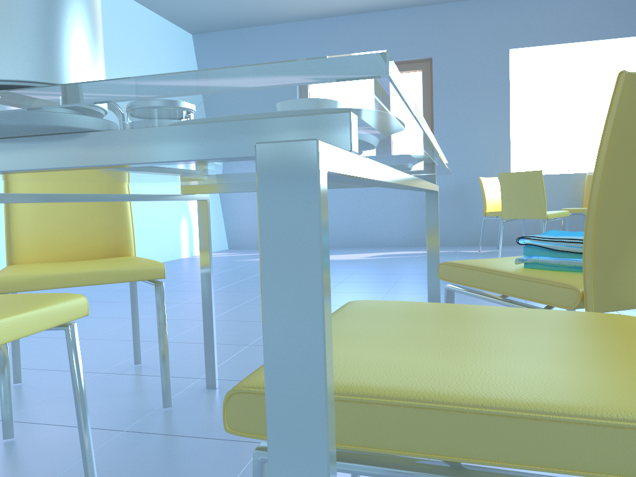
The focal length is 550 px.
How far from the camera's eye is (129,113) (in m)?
0.32

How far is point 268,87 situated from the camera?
0.85ft

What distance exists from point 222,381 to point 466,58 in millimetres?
4919

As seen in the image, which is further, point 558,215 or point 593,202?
point 558,215

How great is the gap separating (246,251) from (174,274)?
187cm

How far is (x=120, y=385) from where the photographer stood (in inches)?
64.3

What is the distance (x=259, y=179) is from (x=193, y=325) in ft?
7.40

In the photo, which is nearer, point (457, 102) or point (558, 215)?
point (558, 215)

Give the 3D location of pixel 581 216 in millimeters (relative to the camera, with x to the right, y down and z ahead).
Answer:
(2606, -218, 5457)

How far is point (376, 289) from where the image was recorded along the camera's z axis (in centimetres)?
320

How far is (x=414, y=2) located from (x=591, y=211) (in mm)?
5290

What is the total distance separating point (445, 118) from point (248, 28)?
2.44 metres

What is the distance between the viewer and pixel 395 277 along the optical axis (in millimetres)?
3680

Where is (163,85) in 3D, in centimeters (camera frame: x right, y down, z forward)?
(-8, -8, 27)

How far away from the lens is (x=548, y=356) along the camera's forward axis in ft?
1.68

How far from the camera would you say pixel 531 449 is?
1.24 feet

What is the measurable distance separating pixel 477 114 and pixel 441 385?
5609mm

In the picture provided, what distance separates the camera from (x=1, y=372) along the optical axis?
4.13 ft

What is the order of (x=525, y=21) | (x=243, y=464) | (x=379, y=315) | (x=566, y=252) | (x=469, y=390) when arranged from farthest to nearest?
(x=525, y=21), (x=243, y=464), (x=566, y=252), (x=379, y=315), (x=469, y=390)

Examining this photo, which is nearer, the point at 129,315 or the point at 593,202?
the point at 593,202

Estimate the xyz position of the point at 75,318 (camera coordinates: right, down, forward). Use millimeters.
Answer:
(-405, 134, 919)

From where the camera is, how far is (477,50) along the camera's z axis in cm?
559

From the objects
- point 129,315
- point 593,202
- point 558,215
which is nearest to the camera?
point 593,202
